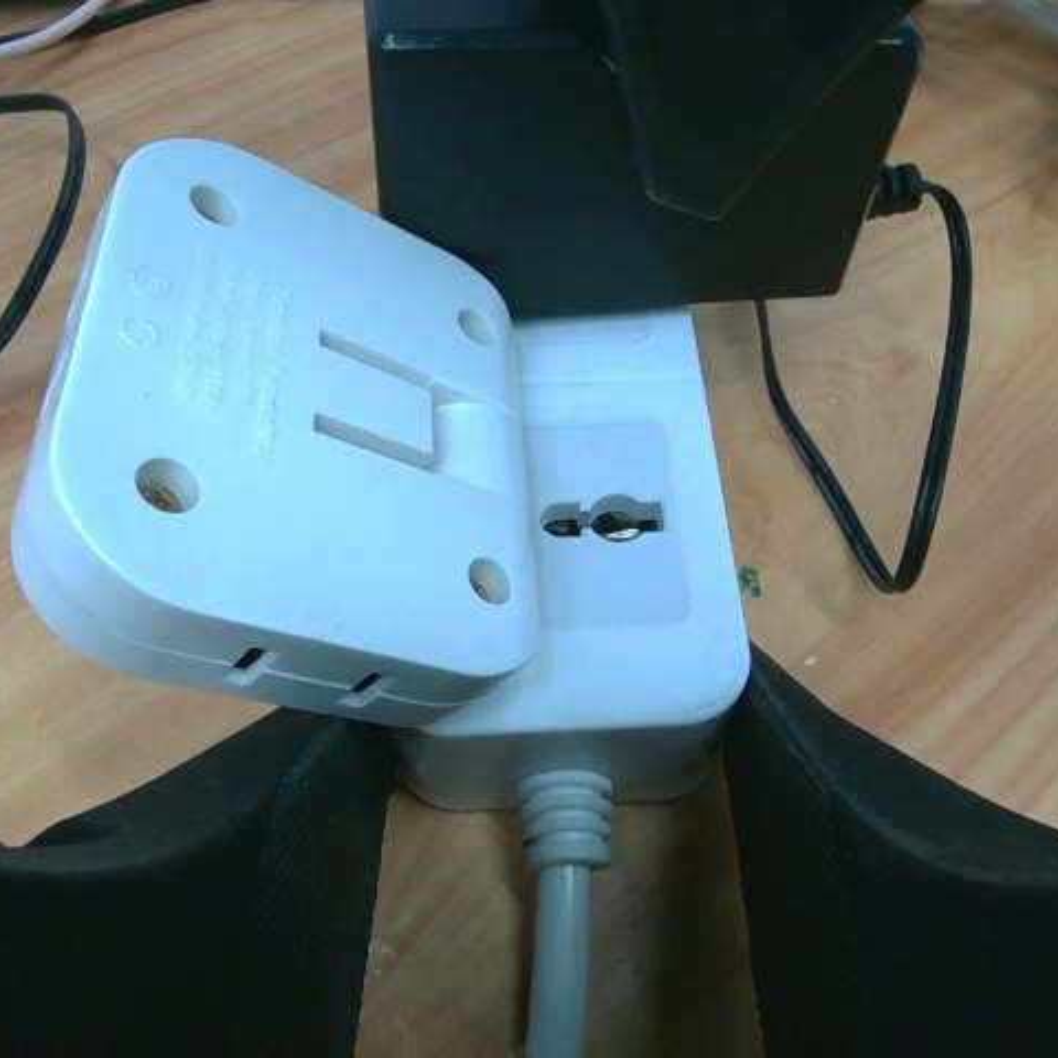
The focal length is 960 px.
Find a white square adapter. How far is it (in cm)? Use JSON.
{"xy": [373, 512], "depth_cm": 10.2}
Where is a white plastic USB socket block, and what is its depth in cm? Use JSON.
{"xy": [274, 541], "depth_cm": 9.2}
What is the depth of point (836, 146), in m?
0.127
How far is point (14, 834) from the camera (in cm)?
13.7
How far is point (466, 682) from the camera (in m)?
0.102
